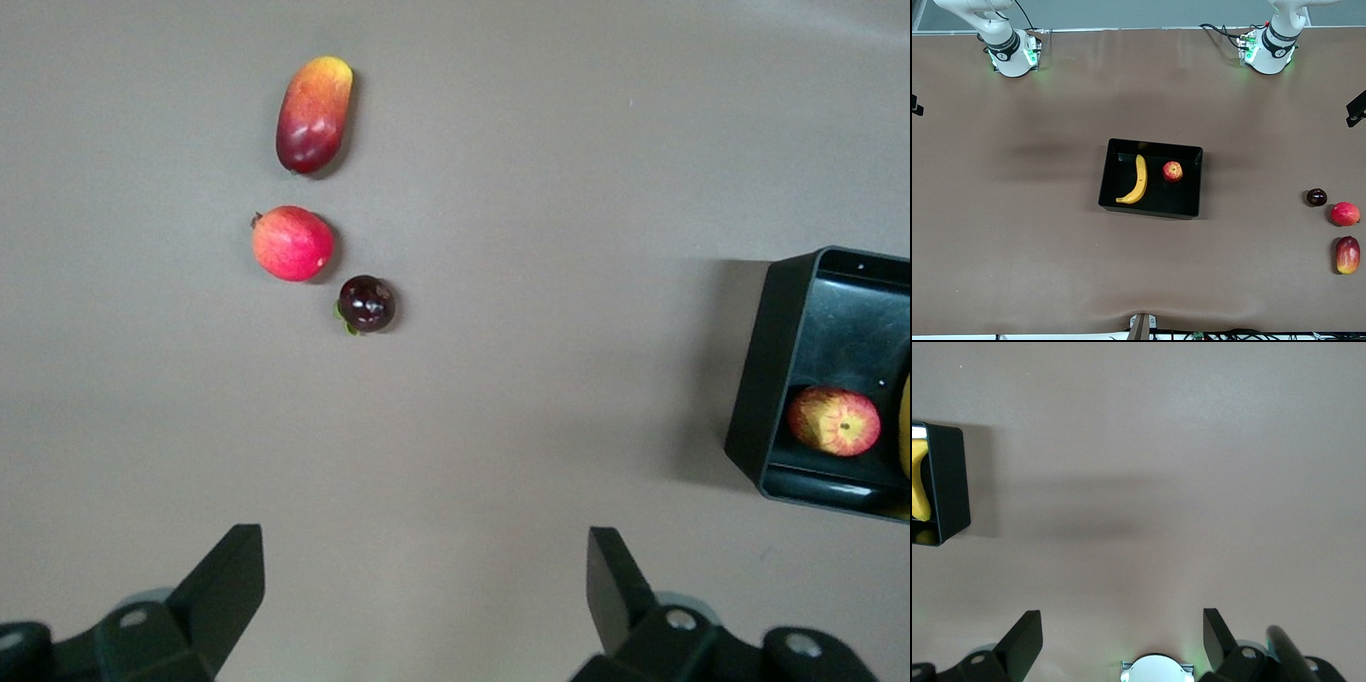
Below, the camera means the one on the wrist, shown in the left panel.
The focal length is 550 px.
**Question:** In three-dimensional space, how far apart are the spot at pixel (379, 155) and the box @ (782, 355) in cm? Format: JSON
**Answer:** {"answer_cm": 45.7}

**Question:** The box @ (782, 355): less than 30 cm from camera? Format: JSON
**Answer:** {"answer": false}

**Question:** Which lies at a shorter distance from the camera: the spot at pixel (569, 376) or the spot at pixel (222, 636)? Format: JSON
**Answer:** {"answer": "spot at pixel (222, 636)"}

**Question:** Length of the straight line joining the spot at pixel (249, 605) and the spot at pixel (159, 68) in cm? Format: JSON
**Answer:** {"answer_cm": 65.1}

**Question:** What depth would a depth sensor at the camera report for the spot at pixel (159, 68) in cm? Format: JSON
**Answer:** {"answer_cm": 59.9}

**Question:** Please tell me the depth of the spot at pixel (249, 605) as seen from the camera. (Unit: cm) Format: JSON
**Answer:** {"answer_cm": 14.3}

